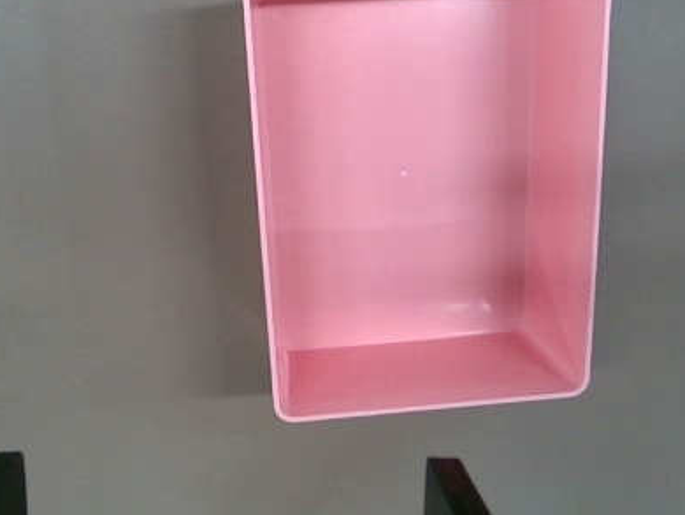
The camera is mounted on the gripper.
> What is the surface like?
It is a plain, smooth grey surface.
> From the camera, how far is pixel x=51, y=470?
24.0 in
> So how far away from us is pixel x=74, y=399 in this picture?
23.3 in
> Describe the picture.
An empty pink rectangular plastic container sits on a plain grey surface, with two dark gripper tips at the bottom edge.
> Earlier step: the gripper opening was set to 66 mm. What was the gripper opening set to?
66 mm
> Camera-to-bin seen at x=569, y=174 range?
20.6 in
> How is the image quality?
Slightly soft and grainy
